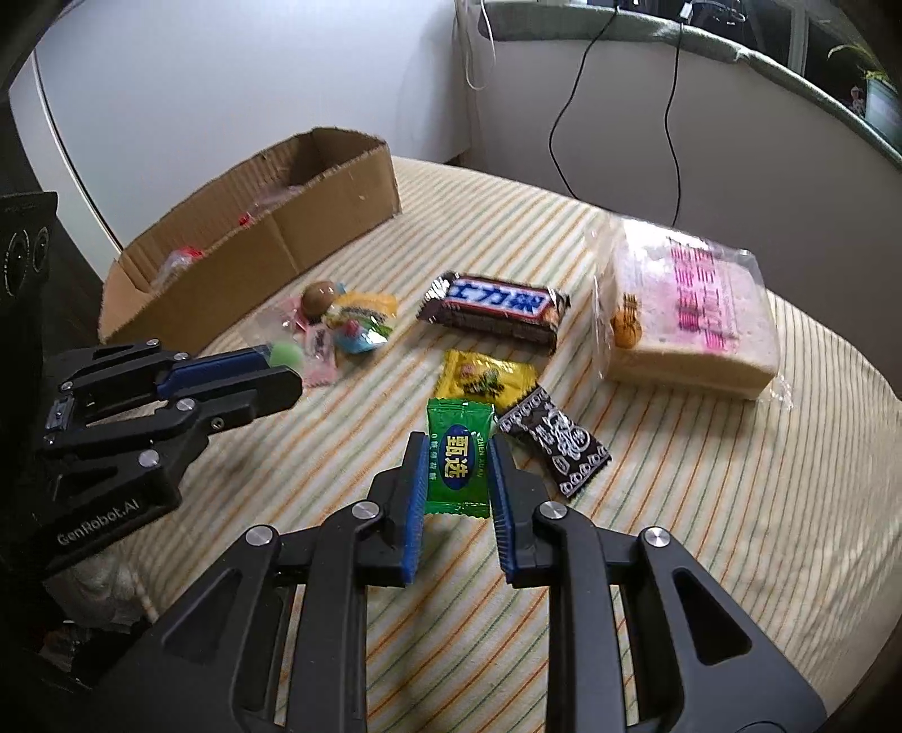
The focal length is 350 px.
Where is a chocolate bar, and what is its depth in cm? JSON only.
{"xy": [465, 301], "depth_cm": 17.8}
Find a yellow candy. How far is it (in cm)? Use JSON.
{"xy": [471, 375], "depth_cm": 16.2}
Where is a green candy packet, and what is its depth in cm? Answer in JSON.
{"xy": [458, 423], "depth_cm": 12.3}
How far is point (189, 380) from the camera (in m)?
0.107
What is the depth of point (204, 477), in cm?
14.9
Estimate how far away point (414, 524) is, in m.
0.077
